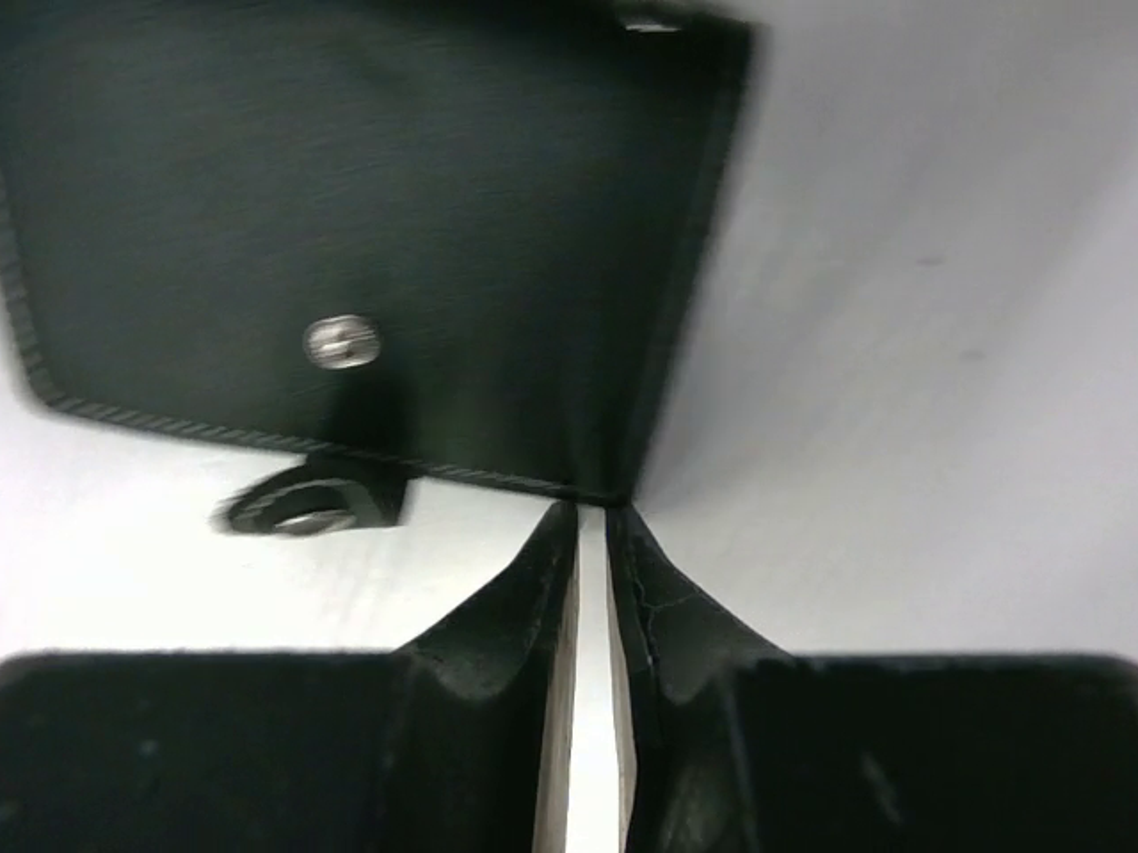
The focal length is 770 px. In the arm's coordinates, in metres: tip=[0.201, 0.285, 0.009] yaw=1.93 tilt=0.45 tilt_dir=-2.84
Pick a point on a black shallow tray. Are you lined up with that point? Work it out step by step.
Black shallow tray: pixel (427, 167)
Where the gripper would land: (590, 514)
Offset right in the picture ≈ -0.022 m
Offset up in the picture ≈ 0.067 m
Picture right, in the arm's axes = (cos(yaw), sin(yaw)) = (cos(1.93), sin(1.93)) = (-0.352, 0.936)
Picture up, in the arm's axes = (-sin(yaw), cos(yaw)) = (-0.936, -0.352)
Move = offset right × picture right + offset up × picture up = -0.022 × (-0.352, 0.936) + 0.067 × (-0.936, -0.352) = (-0.055, -0.044) m
Target = tip + move = (0.201, 0.285) + (-0.055, -0.044) = (0.146, 0.241) m
Length of the move = √((-0.055)² + (-0.044)²) = 0.070 m
Lined up (within 0.02 m)? 0.070 ≥ 0.02, so no
